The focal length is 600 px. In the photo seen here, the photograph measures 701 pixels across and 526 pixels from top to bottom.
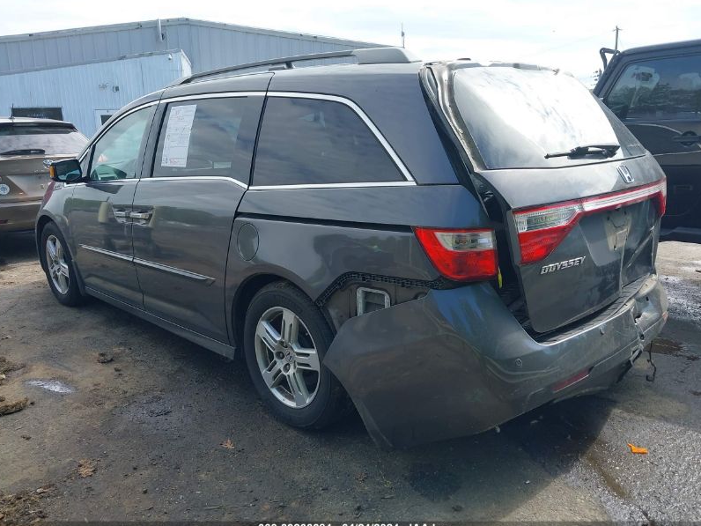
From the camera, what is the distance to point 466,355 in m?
2.30

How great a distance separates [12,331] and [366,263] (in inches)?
140

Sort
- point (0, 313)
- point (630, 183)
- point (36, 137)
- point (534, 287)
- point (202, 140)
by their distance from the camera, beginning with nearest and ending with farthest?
point (534, 287) < point (630, 183) < point (202, 140) < point (0, 313) < point (36, 137)

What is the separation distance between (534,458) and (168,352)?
102 inches

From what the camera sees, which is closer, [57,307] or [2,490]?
[2,490]

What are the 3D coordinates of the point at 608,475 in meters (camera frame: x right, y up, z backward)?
(1.14, -0.94, -2.65)

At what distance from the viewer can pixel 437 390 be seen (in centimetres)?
240

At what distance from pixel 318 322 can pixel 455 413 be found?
2.49 feet

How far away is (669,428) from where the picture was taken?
9.93 feet

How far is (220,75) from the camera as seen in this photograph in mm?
3963

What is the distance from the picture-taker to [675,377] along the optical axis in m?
3.63

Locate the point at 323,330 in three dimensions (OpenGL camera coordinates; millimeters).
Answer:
(-123, -312, -2767)

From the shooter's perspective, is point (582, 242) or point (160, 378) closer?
point (582, 242)

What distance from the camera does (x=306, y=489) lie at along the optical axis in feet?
8.63

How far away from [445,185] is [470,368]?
0.72 m

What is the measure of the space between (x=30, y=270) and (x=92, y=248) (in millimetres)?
2889

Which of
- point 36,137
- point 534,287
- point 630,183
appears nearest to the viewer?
point 534,287

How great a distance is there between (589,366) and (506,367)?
49 cm

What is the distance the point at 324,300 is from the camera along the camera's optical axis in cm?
271

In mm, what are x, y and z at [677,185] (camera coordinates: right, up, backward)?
(2635, 624, -4798)

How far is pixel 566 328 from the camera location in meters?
2.57

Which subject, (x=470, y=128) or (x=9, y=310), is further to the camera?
(x=9, y=310)

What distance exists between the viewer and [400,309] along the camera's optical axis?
7.93ft
